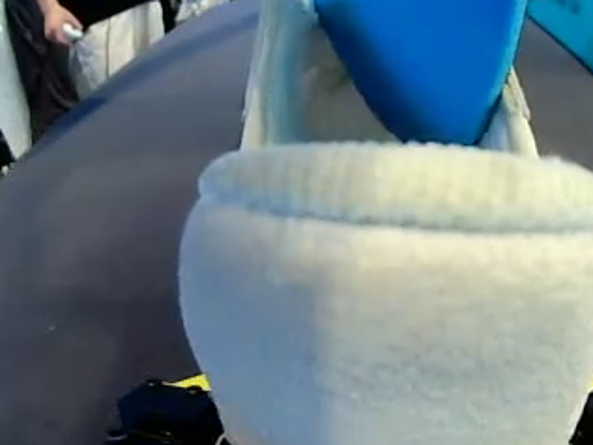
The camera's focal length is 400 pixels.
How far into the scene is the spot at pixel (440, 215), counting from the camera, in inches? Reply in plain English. The spot at pixel (440, 215) appears at a camera distance of 1.7 in.
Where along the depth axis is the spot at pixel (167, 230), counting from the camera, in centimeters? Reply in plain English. The spot at pixel (167, 230) has a depth from the camera of 22.7 cm.
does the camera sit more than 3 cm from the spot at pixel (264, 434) Yes.
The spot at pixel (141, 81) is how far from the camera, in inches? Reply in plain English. The range from the camera to the spot at pixel (141, 81) is 18.6 in.
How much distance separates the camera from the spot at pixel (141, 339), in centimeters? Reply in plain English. In camera coordinates, the spot at pixel (141, 339) has a depth of 17.2 cm.
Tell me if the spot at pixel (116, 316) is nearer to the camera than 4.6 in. No.
